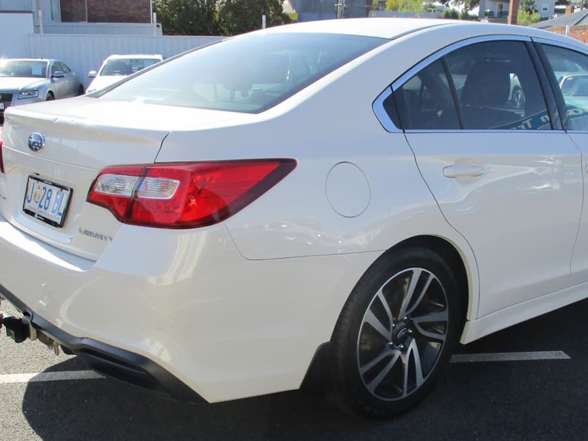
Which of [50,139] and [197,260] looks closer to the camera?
[197,260]

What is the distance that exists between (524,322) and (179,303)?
2783 mm

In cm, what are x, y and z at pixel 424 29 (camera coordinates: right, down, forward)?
(60, -87, 322)

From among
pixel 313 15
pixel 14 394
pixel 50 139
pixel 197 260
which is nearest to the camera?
pixel 197 260

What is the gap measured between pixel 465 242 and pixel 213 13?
42447mm

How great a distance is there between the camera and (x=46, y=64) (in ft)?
58.5

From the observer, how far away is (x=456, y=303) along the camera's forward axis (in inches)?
122

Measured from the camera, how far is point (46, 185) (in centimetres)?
278

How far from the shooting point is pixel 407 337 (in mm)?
2988

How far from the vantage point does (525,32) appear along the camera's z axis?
364cm

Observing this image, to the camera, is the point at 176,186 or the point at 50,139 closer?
the point at 176,186

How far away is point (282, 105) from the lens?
2638mm

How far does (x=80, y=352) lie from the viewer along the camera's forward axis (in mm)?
2491

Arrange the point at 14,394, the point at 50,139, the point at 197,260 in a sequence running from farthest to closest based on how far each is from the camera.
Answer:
the point at 14,394
the point at 50,139
the point at 197,260

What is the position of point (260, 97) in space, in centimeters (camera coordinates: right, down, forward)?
(-13, -48, 280)

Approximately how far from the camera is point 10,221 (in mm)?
3013

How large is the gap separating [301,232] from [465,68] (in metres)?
1.35

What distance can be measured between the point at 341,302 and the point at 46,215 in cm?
120

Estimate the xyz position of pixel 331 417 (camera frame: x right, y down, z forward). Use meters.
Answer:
(0.17, 0.88, 3.09)

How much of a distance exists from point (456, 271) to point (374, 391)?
0.66 metres

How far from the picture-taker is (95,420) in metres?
3.05

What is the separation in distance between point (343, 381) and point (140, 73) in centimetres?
197

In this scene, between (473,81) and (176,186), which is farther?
(473,81)
